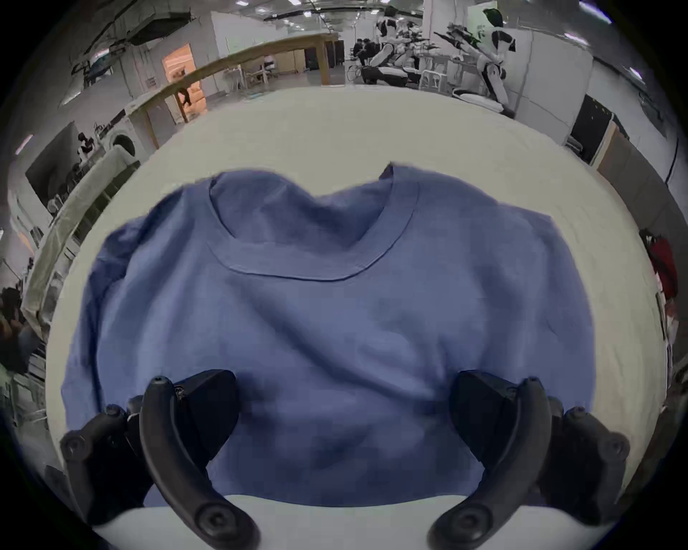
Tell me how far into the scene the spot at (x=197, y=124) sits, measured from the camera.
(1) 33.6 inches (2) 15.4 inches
2
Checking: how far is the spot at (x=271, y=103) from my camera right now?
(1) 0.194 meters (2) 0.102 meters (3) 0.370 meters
3
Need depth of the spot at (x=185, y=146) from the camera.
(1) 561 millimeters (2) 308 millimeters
2
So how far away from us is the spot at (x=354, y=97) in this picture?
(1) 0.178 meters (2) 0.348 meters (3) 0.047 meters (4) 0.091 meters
2
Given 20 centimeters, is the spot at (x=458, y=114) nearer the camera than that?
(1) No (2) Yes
1
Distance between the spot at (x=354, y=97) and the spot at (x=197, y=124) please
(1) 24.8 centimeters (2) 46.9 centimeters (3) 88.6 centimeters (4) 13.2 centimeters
2
